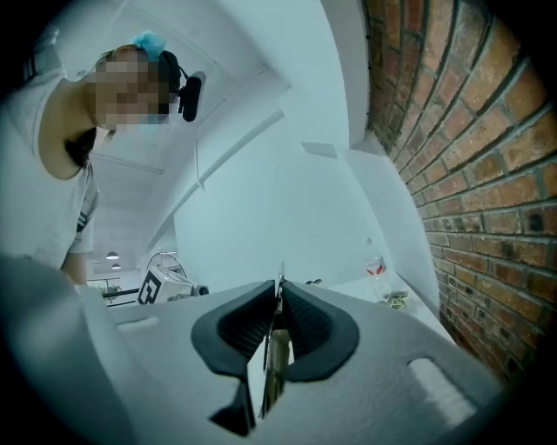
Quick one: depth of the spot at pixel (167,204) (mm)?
approx. 1983 mm

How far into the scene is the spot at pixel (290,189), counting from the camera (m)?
approx. 0.914 m

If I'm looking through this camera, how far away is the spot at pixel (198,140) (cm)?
approx. 156.1 cm

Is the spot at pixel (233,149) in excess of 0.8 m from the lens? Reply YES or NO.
YES

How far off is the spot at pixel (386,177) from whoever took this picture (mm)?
approx. 512 mm

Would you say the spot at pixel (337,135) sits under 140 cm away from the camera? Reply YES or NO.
YES

